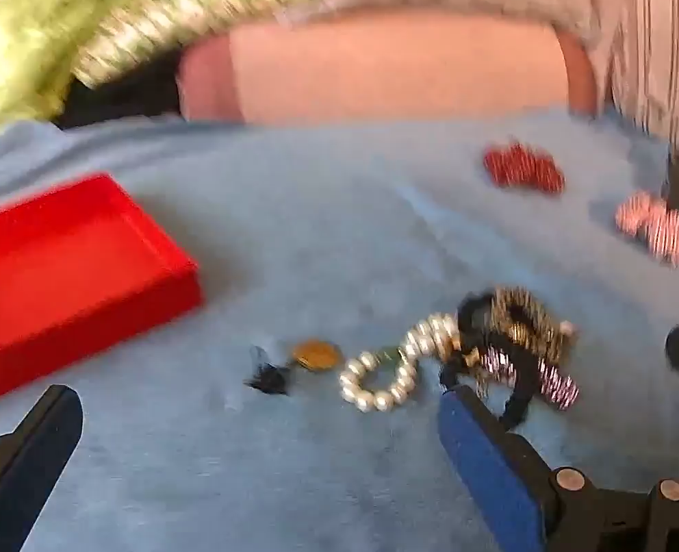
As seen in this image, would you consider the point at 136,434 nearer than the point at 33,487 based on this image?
No

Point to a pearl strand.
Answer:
(391,368)

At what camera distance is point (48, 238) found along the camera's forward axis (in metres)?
0.340

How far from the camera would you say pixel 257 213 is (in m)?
0.388

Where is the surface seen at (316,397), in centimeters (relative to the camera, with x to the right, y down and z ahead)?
(-1.1, 6.5, 21.8)

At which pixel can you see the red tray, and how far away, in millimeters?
[39,289], 280 millimeters

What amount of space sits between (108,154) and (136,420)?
0.466m

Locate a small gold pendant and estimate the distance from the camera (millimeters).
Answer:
(317,354), 241 millimeters

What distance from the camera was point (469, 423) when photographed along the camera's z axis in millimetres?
95

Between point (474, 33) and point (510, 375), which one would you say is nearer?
point (510, 375)

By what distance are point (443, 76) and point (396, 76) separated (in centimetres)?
8.7

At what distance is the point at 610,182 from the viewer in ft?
1.501

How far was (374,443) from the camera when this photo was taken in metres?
0.195

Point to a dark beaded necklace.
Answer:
(525, 340)

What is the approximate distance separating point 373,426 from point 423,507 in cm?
5.2

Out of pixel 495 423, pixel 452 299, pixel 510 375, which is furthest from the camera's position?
pixel 452 299

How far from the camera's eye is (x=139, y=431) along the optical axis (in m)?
0.192

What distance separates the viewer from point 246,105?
63.7 cm

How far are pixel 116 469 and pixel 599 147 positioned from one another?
28.16 inches

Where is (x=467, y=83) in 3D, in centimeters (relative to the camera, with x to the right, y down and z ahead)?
(23.9, -33.1, 66.5)

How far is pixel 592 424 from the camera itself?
0.196 metres
